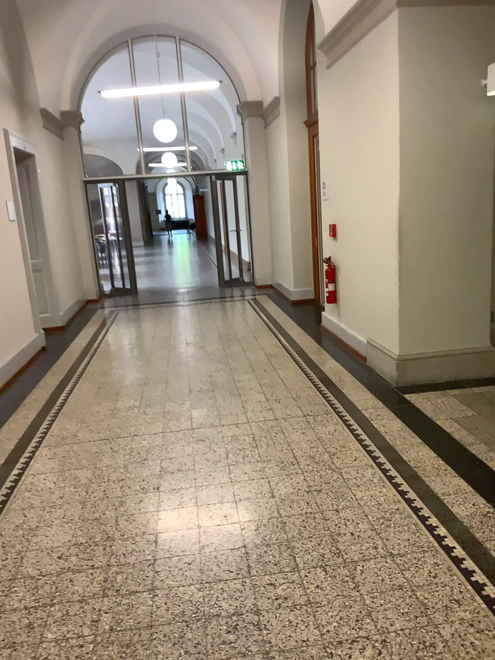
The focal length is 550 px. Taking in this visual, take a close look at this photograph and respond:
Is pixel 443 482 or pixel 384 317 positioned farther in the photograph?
pixel 384 317

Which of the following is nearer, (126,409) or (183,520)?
(183,520)

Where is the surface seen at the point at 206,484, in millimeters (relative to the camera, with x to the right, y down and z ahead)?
(-234, 866, 3031)

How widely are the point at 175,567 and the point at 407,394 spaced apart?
8.11ft

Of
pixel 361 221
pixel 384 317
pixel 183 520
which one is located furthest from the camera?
pixel 361 221

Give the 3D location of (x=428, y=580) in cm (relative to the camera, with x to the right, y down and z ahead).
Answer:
(71, 99, 216)

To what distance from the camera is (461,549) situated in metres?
2.33

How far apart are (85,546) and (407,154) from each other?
337 cm

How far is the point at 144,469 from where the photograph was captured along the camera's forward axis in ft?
10.7

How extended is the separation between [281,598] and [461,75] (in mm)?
3747

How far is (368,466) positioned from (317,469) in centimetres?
29

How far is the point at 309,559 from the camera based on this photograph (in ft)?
7.66

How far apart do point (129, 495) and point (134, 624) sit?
976 millimetres

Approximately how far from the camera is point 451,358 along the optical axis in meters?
4.43

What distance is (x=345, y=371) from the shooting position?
4.82 metres

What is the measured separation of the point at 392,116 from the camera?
163 inches

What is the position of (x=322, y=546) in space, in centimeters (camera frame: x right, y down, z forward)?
(32, 96, 241)

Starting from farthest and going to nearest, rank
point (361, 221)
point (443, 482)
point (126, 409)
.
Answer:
point (361, 221) → point (126, 409) → point (443, 482)

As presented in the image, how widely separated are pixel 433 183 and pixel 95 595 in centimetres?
354

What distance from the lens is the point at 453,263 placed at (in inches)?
170

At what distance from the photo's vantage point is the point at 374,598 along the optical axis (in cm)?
209

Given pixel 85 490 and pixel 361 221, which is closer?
pixel 85 490

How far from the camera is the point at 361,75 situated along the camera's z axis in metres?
4.52
